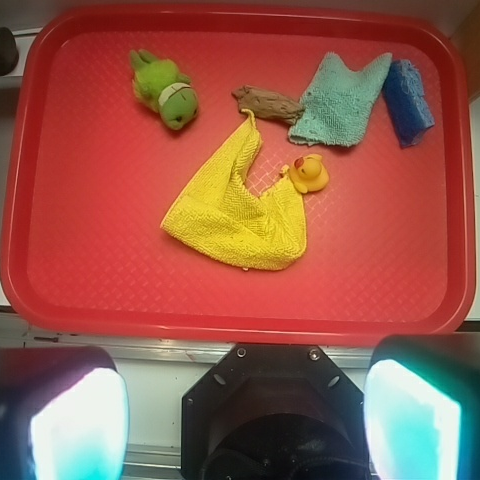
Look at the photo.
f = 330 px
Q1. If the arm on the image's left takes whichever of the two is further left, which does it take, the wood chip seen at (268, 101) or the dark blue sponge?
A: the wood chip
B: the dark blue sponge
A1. A: the wood chip

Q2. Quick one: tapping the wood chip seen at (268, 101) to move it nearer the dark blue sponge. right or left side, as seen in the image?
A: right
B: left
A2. B: left

